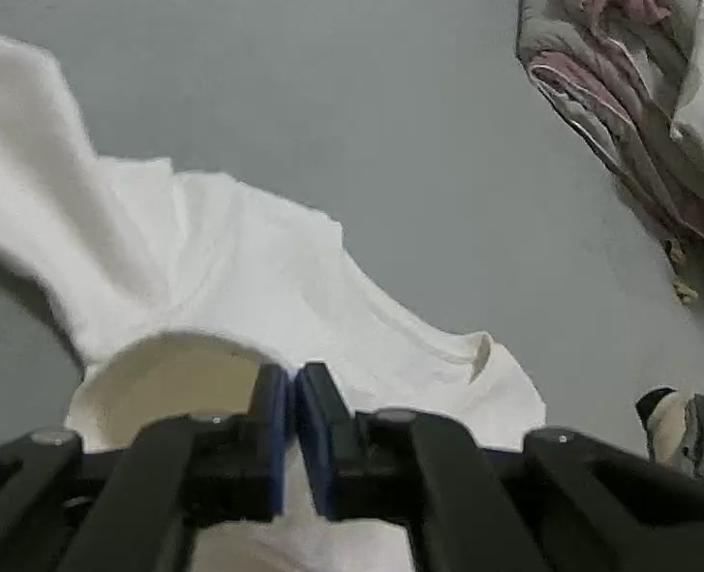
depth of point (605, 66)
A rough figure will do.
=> 956 millimeters
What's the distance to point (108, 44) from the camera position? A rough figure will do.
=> 379 millimeters
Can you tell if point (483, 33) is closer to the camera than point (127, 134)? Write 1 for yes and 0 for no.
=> 0
